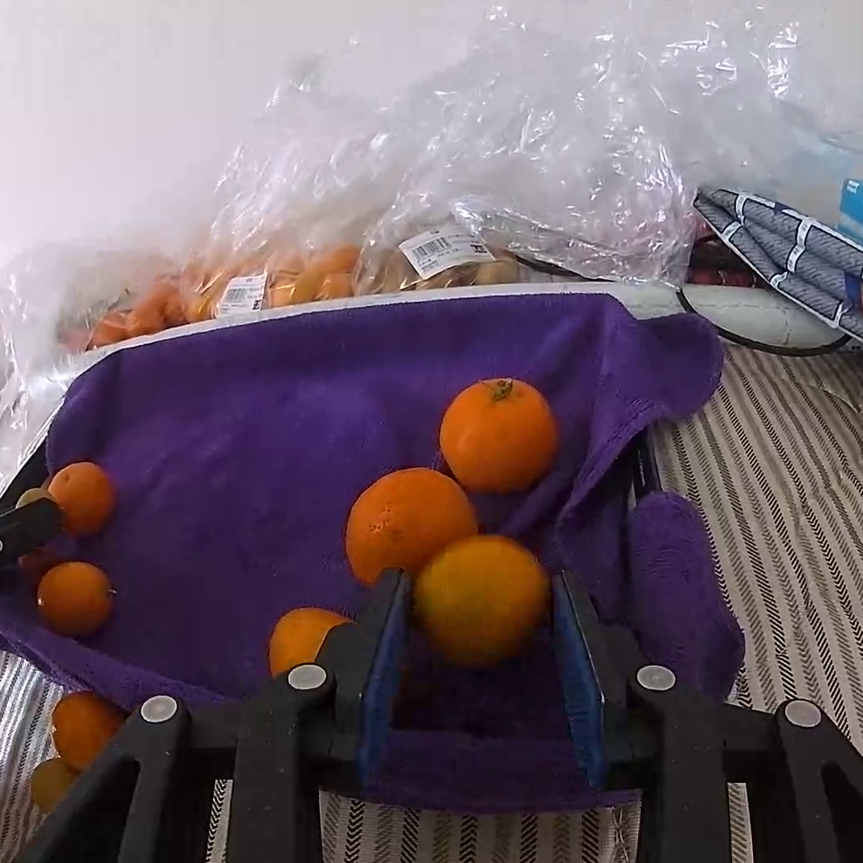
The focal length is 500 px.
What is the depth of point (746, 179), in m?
0.203
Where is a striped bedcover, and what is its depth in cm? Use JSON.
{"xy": [836, 554], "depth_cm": 14.7}
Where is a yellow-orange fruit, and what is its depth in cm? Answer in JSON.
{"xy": [482, 600], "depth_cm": 10.8}
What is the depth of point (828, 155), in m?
0.150
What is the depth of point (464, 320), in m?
0.241
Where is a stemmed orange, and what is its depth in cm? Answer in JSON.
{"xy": [498, 436], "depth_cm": 16.7}
